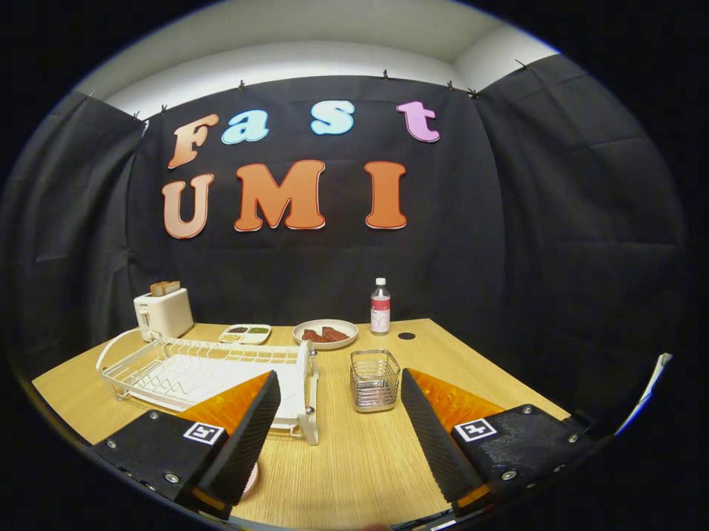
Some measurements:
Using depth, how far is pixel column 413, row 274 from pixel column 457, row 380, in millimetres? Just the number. 534
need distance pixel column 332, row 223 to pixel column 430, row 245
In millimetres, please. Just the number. 380
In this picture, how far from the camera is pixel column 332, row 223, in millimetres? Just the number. 857
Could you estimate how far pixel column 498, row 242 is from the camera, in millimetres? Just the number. 883
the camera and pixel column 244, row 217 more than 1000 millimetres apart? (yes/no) no
